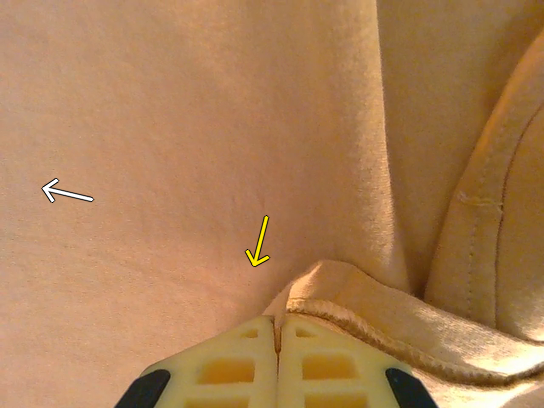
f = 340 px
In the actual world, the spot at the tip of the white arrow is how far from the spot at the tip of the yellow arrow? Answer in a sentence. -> distance from the spot at the tip of the white arrow to the spot at the tip of the yellow arrow is roughly 3.3 inches
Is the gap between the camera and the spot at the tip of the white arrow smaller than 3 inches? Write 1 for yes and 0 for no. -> 0
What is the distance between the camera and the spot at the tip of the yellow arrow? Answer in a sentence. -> Along the camera's viewing axis, the spot at the tip of the yellow arrow is 4.6 inches out.
